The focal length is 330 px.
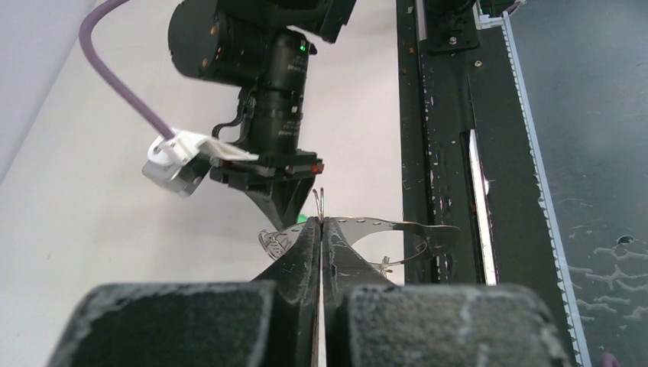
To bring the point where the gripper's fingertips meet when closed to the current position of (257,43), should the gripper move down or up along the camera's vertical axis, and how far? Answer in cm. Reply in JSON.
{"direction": "up", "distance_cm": 12.7}

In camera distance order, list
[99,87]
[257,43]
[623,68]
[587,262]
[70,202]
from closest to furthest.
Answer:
[257,43]
[587,262]
[623,68]
[70,202]
[99,87]

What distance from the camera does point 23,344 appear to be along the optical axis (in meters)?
0.44

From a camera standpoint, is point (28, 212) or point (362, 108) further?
point (28, 212)

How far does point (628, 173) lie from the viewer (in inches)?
14.09

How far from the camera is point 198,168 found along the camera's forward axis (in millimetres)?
241

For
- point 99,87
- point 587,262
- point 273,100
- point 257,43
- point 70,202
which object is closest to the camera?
point 257,43

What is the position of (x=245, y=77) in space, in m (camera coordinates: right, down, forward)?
(-0.063, -0.085, 0.259)

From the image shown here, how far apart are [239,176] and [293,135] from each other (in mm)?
63

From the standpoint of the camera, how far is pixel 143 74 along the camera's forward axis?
2.058 feet

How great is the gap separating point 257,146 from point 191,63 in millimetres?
86

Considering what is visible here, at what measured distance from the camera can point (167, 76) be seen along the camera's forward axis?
23.96 inches

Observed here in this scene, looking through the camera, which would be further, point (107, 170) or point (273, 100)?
point (107, 170)

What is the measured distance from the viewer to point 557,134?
15.50 inches

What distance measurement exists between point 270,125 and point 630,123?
41.5 cm

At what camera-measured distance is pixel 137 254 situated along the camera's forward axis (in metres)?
0.46

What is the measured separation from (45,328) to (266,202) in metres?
0.39

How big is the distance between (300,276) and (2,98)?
0.81 metres

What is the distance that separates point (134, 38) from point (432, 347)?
84.0 centimetres

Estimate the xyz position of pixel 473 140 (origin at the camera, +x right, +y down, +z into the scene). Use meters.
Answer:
(0.187, -0.057, 0.416)

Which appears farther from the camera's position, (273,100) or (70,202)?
(70,202)

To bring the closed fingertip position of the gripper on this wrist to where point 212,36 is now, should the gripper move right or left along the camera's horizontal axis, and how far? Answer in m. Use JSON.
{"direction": "left", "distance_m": 0.075}

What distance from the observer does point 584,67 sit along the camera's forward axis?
0.42 m

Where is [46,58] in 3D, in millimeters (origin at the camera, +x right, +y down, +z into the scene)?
(-584, -265, 682)

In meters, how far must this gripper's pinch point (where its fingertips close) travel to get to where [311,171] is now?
0.18

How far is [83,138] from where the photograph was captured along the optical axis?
589mm

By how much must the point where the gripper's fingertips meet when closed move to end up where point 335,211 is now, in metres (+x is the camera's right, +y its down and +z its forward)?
(0.014, 0.016, 0.272)
